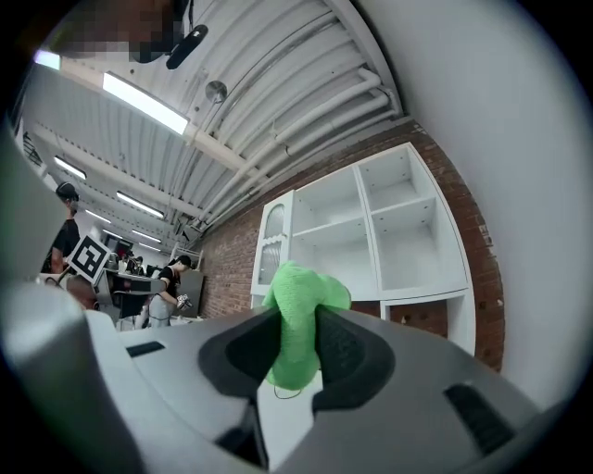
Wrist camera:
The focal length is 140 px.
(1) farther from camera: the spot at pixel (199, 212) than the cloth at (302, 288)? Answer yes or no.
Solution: yes
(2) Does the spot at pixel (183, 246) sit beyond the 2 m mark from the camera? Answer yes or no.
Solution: yes
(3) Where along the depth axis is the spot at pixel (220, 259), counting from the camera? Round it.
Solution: about 2.1 m
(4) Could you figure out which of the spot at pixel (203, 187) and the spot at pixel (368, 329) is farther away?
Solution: the spot at pixel (203, 187)
